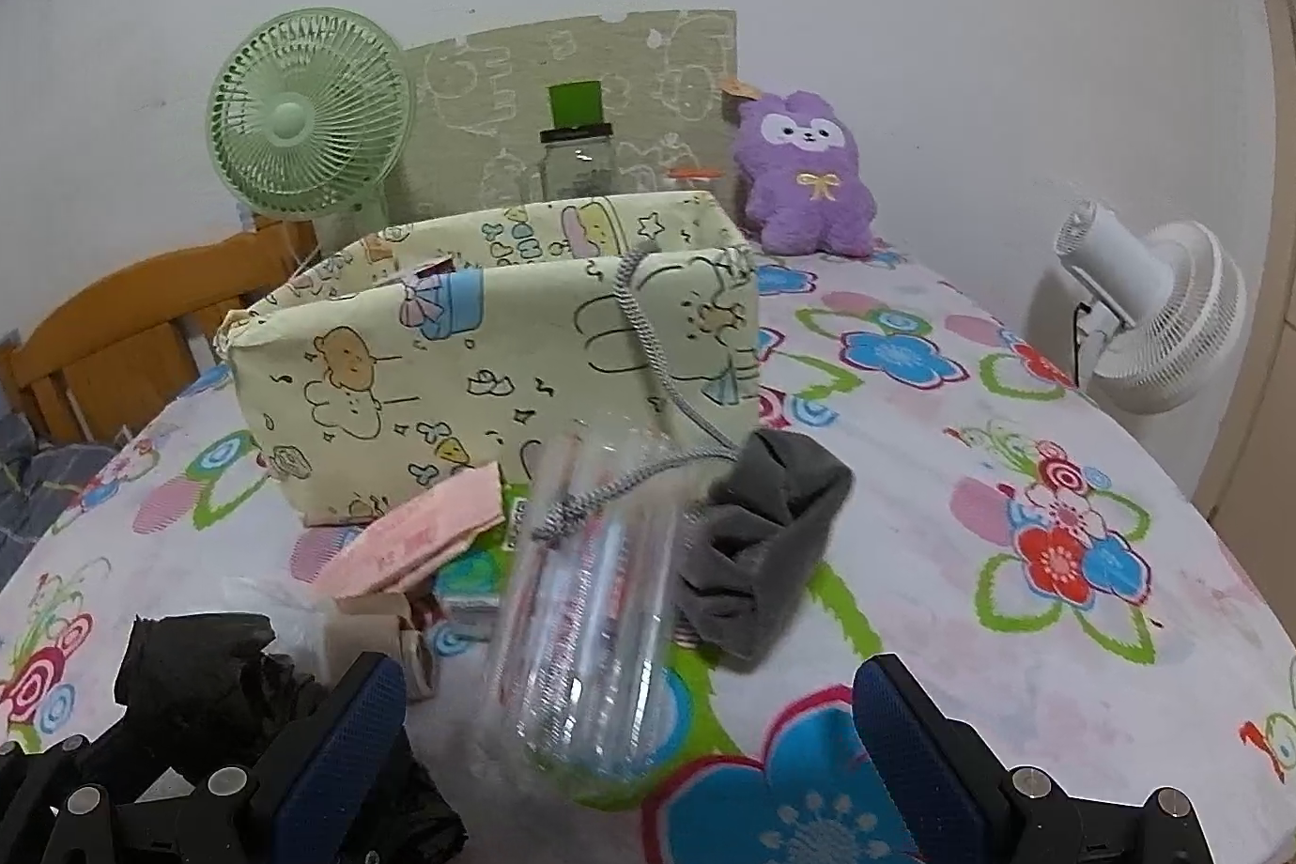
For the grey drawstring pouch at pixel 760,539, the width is 3.2 cm.
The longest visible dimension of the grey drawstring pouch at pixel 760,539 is 5.9 cm.
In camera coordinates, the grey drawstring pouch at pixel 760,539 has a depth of 14.0 cm.
